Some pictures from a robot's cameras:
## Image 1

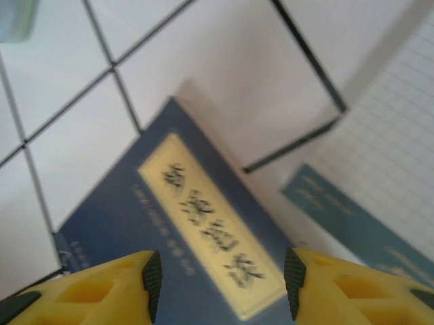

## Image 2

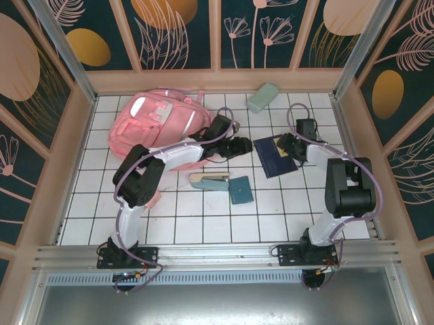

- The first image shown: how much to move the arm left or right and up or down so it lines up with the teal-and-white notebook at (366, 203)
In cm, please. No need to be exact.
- 5 centimeters right, 2 centimeters up
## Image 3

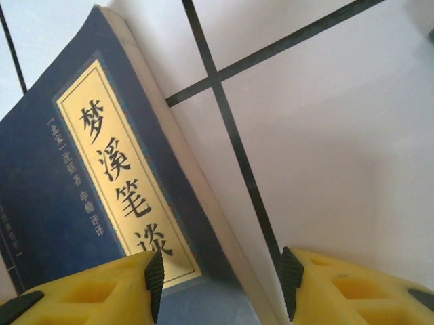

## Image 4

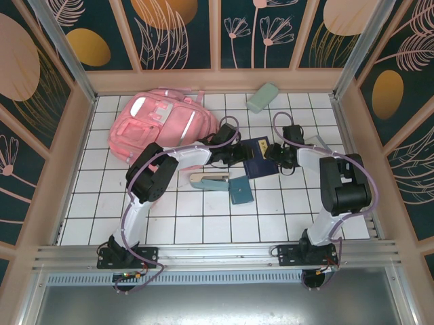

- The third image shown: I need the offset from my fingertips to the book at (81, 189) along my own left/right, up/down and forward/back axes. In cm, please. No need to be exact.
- 6 centimeters left, 1 centimeter up, 3 centimeters forward
